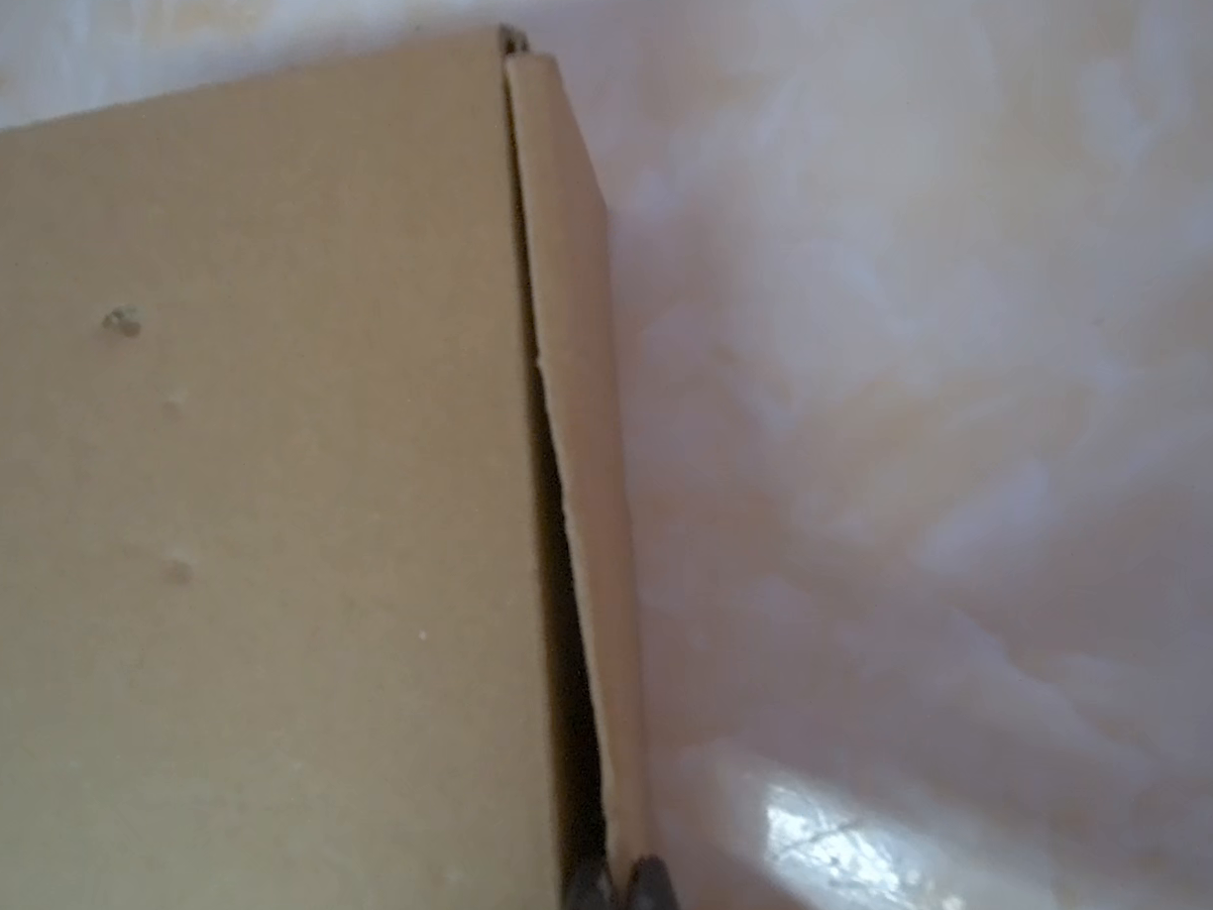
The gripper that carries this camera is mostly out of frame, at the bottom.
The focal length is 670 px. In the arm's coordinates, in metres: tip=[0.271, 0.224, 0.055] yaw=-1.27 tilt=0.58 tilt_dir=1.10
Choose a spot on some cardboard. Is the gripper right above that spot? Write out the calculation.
Cardboard: at (155, 518)
Going straight down, the gripper lands at: (704, 767)
Error right in the picture ≈ -0.066 m
Error up in the picture ≈ 0.050 m
Picture right, in the arm's axes = (cos(yaw), sin(yaw)) = (cos(-1.27), sin(-1.27)) = (0.296, -0.955)
Picture up, in the arm's axes = (-sin(yaw), cos(yaw)) = (0.955, 0.296)
Move = error right * picture right + error up * picture up = -0.066 * (0.296, -0.955) + 0.050 * (0.955, 0.296) = (0.028, 0.078) m
Target = tip + move = (0.271, 0.224) + (0.028, 0.078) = (0.299, 0.302) m
Distance to move = sqrt(0.028^2 + 0.078^2) = 0.083 m
Lined up (within 0.02 m)? 0.083 >= 0.02, so no
